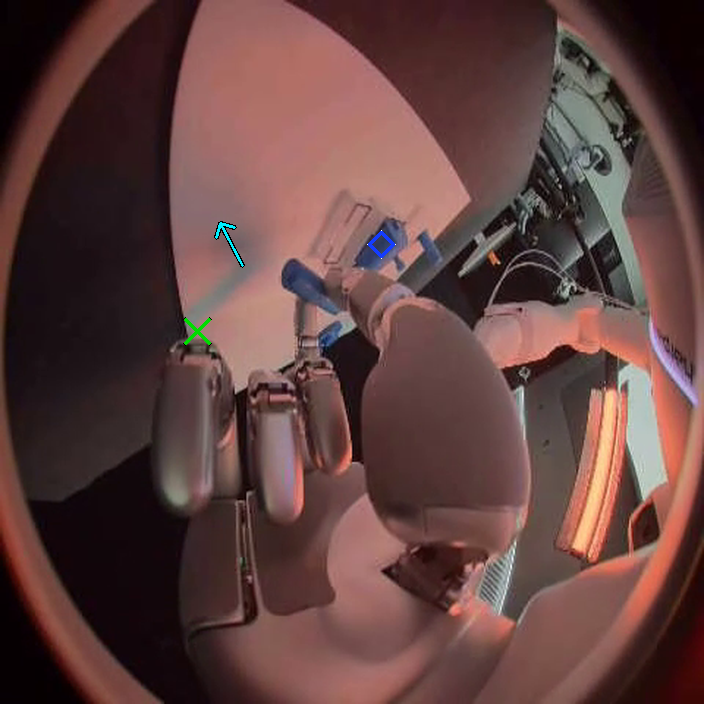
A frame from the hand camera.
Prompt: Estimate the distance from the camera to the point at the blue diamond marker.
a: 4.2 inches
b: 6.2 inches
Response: b

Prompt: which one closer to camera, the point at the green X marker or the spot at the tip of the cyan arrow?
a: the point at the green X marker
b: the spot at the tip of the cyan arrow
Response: b

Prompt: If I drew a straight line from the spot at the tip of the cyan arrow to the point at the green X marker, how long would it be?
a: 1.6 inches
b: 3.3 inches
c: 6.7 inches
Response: b

